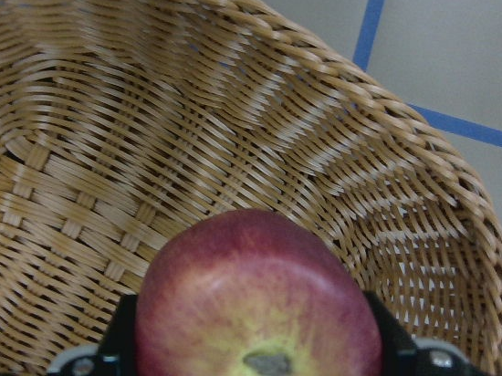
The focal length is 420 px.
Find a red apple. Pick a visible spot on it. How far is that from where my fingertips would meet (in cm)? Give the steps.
Where the fingertips would meet: at (245, 309), depth ≈ 16.0 cm
Red apple: at (245, 296), depth ≈ 11.5 cm
Ahead = object depth - fingertip depth = 11.5 - 16.0 = -4.5 cm
Right of the fingertips ≈ -0.3 cm
Down from the fingertips ≈ -2.0 cm
Total distance = √(ahead² + right² + down²) = √((-4.5)² + (-0.3)² + (-2.0)²) = 4.9 cm
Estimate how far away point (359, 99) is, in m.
0.190
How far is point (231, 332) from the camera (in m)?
0.114
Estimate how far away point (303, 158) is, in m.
0.237
